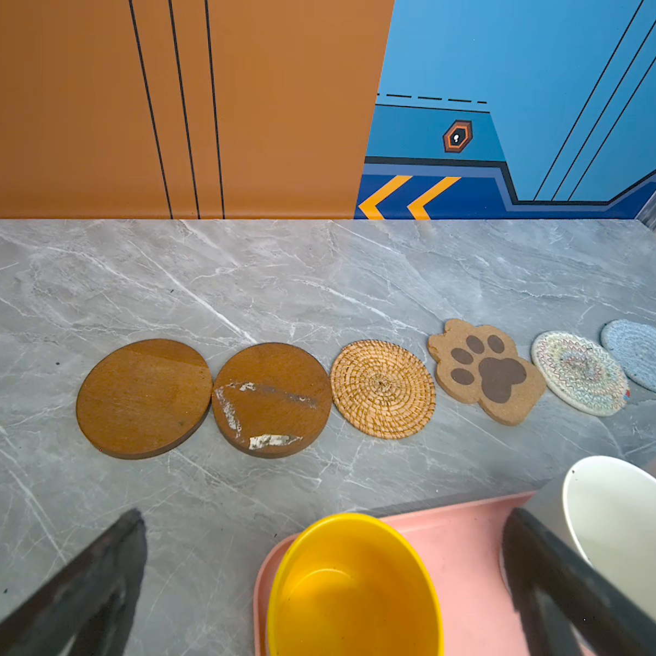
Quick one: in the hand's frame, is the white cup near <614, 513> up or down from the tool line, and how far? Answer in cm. It's 12.5 centimetres down in the gripper's frame.
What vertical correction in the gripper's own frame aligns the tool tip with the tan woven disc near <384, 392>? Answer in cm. Shift 13.3 centimetres down.
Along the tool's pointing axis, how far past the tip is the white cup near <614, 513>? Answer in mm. 98 millimetres.
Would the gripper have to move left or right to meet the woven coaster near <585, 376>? That's right.
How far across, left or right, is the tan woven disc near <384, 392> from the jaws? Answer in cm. It's 6.1 centimetres to the right.
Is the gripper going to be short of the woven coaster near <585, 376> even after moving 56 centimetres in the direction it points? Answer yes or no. no
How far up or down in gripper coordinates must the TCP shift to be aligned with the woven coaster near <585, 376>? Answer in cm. Move 14.5 centimetres down.
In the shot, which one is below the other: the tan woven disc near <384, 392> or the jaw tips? The jaw tips appear below the tan woven disc near <384, 392> in the shot.
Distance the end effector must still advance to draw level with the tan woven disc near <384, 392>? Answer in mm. The tan woven disc near <384, 392>: 232 millimetres.
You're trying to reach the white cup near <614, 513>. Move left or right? It's right for the white cup near <614, 513>.
